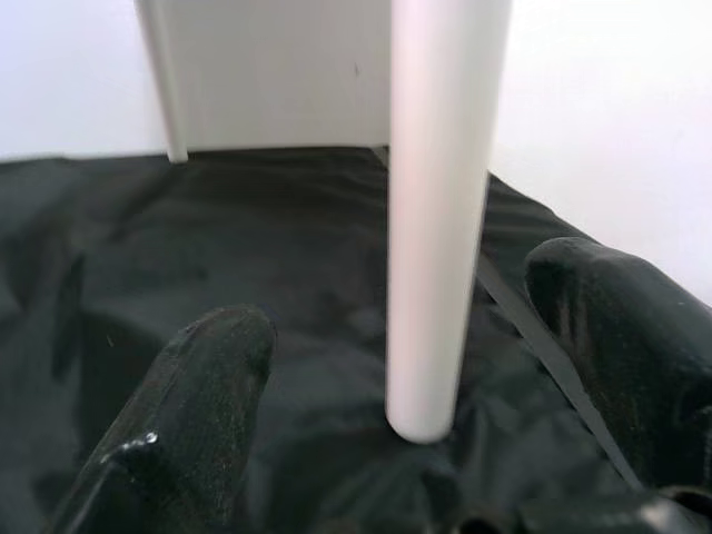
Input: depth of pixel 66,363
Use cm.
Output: Depth: 18.9 centimetres.
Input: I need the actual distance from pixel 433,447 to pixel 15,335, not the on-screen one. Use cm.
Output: About 18.7 centimetres apart.
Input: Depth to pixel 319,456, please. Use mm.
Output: Close to 159 millimetres.
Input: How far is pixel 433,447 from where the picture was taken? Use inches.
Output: I'd say 6.7 inches.
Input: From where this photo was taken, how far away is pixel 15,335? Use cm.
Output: Maybe 20.0 centimetres.
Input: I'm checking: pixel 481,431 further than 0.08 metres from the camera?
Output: yes
